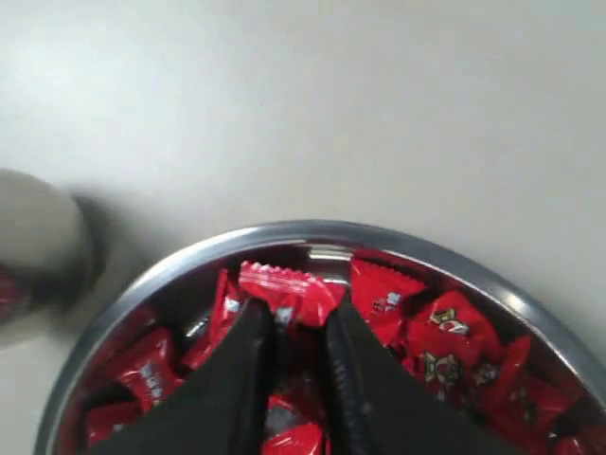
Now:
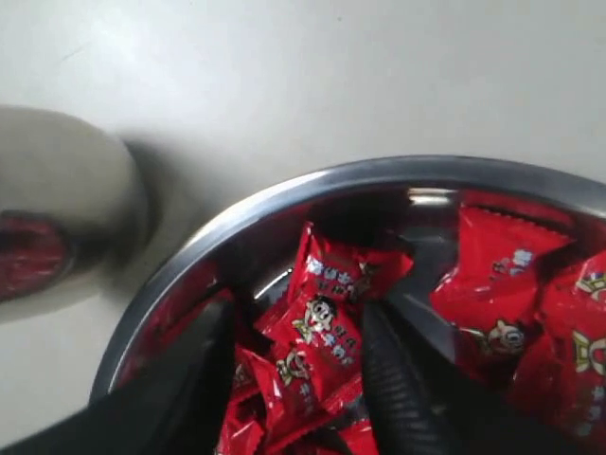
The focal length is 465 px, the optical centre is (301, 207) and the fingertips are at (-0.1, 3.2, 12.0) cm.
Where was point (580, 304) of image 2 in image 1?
[431, 333]
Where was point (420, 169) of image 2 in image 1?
[318, 230]
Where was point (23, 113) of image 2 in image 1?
out of view
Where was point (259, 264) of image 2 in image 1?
[192, 307]
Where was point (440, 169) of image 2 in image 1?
[333, 231]
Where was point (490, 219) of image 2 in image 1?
[371, 269]
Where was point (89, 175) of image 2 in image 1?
[40, 226]
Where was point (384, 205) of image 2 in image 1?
[290, 258]
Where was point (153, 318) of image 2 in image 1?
[100, 352]
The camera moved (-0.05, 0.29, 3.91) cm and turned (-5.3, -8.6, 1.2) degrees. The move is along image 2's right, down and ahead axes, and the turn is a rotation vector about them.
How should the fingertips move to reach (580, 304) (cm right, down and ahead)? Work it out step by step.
In image 1: (431, 333)
Lens distortion: small
With the camera's turn undone = (431, 333) rotated by (5.3, 8.6, -1.2) degrees = (509, 290)
Parallax in x = 509 − 580 = -71 px
Pixels from centre = 509 − 301 = 208 px
Depth = (focal length × move right − pixels from centre × move ahead) ÷ parallax = (465 × (-0.05) − 208 × 3.91) ÷ (-71) = (-23.25 − 813.28) ÷ (-71) = -836.53 ÷ (-71) = 11.8 cm
Right of the camera = (x − centre x) × depth ÷ focal length = (580 − 301) × 11.8 ÷ 465 = 7.1 cm
Down from the camera = (y − centre y) × depth ÷ focal length = (304 − 207) × 11.8 ÷ 465 = 2.5 cm
Offset = (right, down, depth) − fingertips = (7.1, 2.5, 11.8) − (-0.1, 3.2, 12.0) = (7.2, -0.7, -0.2) cm
Between the fingers? no
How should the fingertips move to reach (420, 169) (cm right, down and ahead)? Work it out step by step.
In image 1: (318, 230)
Lens distortion: small
With the camera's turn undone = (318, 230) rotated by (5.3, 8.6, -1.2) degrees = (389, 186)
Parallax in x = 389 − 420 = -31 px
Pixels from centre = 389 − 301 = 88 px
Depth = (focal length × move right − pixels from centre × move ahead) ÷ parallax = (465 × (-0.05) − 88 × 3.91) ÷ (-31) = (-23.25 − 344.08) ÷ (-31) = -367.33 ÷ (-31) = 11.8 cm
Right of the camera = (x − centre x) × depth ÷ focal length = (420 − 301) × 11.8 ÷ 465 = 3.0 cm
Down from the camera = (y − centre y) × depth ÷ focal length = (169 − 207) × 11.8 ÷ 465 = -1.0 cm
Offset = (right, down, depth) − fingertips = (3.0, -1.0, 11.8) − (-0.1, 3.2, 12.0) = (3.1, -4.2, -0.2) cm
Between the fingers? no
